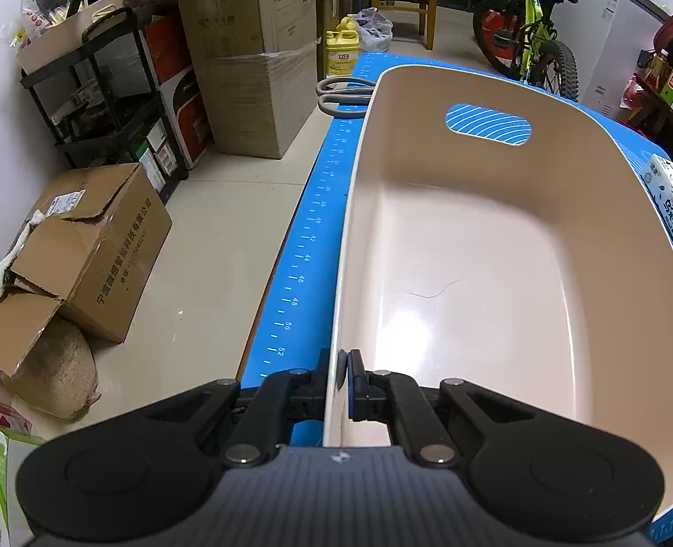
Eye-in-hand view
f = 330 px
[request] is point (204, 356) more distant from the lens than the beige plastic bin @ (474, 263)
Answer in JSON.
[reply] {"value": true}
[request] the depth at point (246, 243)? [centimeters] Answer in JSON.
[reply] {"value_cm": 82.9}
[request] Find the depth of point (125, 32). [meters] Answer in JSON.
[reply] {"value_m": 0.512}
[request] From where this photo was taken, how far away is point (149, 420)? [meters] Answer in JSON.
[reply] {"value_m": 0.063}
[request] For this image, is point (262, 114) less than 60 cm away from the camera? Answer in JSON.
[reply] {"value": false}
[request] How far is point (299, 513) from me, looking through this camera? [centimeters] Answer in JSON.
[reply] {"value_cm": 4.3}
